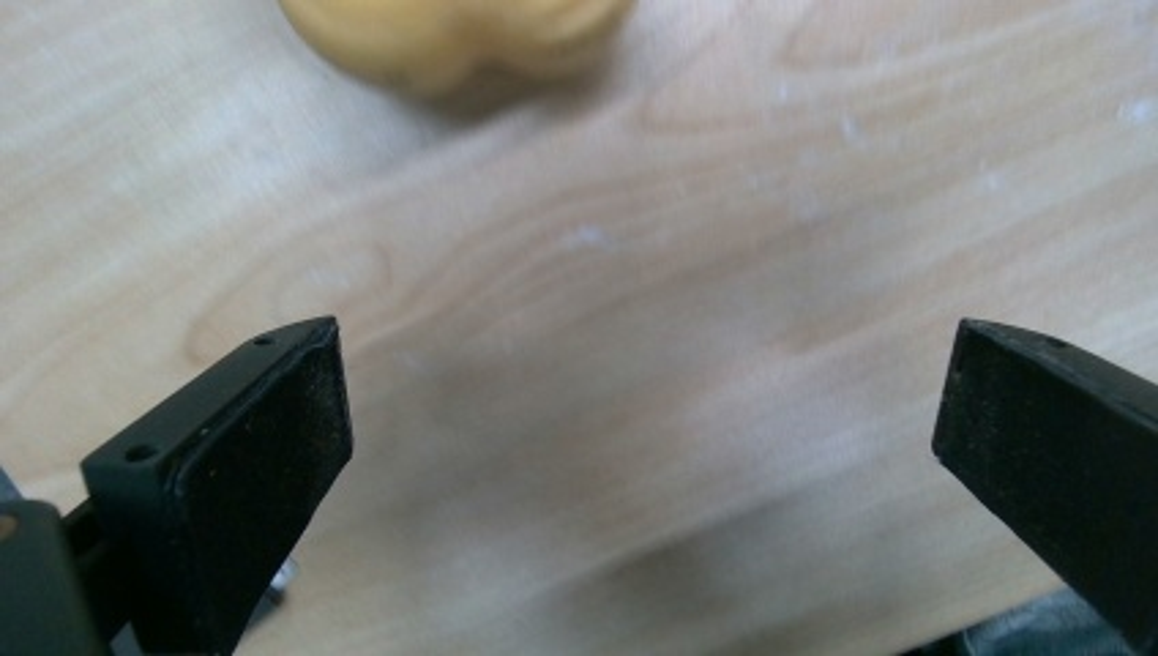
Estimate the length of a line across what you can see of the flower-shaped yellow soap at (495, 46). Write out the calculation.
True size ≈ 4.1 cm
Edge pixels: (312, 46), (604, 46)
Size in the image = 604 - 312 = 292 px
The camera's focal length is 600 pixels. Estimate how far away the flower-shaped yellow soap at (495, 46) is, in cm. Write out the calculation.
Distance = focal length * true size / size in the image = 600 * 4.1 / 292 = 8.4 cm
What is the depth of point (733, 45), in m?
0.107
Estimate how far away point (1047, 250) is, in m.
0.114
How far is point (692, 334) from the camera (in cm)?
11.7
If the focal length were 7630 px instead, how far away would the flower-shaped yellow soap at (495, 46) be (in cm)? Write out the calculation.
Distance = focal length * true size / size in the image = 7630 * 4.1 / 292 = 107.1 cm
